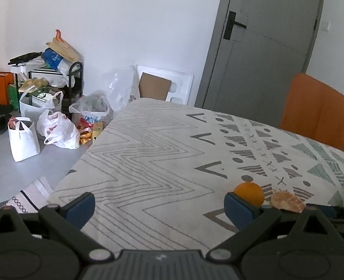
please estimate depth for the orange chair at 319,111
70.2 cm
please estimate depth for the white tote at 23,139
101.9 cm
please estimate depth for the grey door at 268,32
134.1 cm
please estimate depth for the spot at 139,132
33.0 cm
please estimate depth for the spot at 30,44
143.8 cm
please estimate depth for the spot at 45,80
145.3 cm
